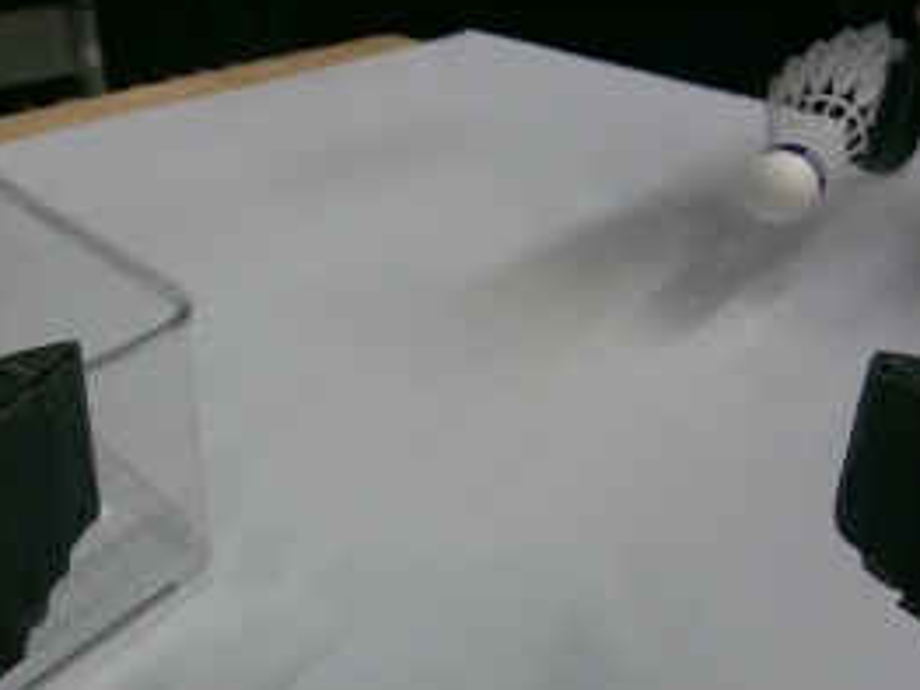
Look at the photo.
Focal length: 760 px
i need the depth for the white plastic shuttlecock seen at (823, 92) roughly 0.287 meters
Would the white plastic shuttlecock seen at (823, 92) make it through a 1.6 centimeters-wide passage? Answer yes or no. no
